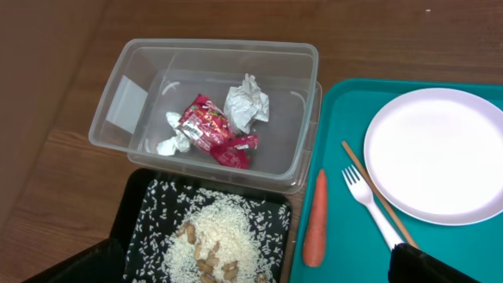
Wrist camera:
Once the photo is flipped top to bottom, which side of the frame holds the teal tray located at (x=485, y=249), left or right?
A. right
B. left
A
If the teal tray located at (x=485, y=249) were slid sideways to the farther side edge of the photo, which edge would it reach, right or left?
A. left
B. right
A
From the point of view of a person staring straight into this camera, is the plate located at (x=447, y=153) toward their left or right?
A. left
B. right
A
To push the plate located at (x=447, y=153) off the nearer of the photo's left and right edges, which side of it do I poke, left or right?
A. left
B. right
A
